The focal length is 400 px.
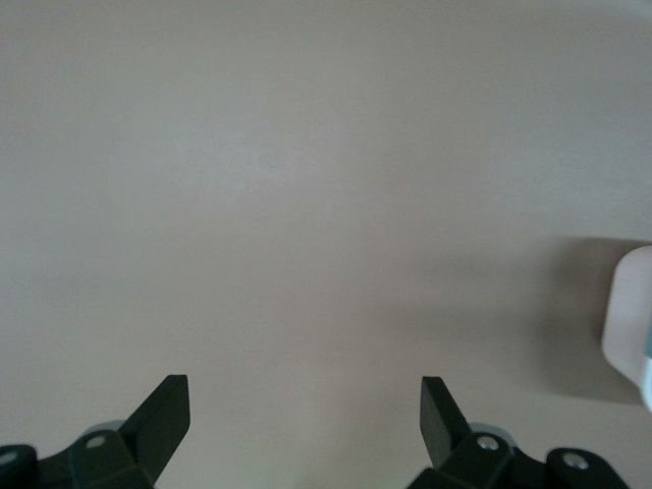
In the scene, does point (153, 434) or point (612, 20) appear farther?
point (612, 20)

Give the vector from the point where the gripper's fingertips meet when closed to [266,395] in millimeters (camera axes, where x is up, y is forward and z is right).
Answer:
(-186, 502, -96)

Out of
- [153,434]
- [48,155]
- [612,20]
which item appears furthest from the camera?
[48,155]

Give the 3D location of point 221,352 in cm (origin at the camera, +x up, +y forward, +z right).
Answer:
(-17.6, 66.4, -18.1)

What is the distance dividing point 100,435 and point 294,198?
537 millimetres

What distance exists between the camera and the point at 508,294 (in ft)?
2.023

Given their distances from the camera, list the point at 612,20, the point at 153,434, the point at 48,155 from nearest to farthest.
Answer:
the point at 153,434 < the point at 612,20 < the point at 48,155

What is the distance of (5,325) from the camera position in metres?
0.691

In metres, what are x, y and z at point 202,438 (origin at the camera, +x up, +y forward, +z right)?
(-0.331, 0.684, -0.221)

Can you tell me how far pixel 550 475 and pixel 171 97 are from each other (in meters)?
0.680

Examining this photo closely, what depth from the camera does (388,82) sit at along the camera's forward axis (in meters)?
0.597

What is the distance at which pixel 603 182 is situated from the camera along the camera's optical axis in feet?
1.928

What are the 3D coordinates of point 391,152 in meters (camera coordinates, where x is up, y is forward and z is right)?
(0.149, 0.608, 0.096)

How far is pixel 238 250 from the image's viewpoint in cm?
64.3

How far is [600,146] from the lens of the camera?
1.911ft

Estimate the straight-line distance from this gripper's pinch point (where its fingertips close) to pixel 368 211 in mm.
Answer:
477

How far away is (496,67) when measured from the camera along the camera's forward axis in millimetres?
583

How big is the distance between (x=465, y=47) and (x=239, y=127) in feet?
1.188

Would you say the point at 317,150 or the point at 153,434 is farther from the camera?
the point at 317,150

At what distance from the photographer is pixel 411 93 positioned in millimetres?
596

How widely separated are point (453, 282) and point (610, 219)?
252mm

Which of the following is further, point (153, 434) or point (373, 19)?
point (373, 19)

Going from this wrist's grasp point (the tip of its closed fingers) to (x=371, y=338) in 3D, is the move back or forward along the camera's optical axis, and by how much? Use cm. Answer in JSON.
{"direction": "forward", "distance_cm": 47.7}

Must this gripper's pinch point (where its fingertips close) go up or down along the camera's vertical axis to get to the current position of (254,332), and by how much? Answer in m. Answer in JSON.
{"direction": "down", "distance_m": 0.077}

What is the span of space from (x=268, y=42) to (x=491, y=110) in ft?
1.166

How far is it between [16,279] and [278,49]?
594 millimetres

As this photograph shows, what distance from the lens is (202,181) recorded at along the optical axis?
636mm
